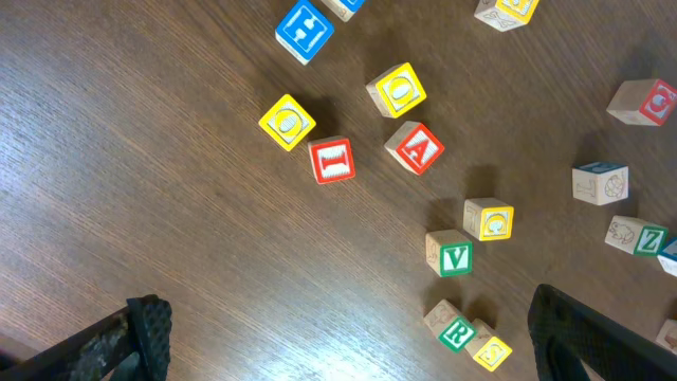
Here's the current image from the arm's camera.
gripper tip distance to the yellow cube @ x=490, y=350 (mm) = 301
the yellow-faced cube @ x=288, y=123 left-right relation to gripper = left
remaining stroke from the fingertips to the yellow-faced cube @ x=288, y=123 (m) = 0.174
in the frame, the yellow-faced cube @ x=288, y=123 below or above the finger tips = above
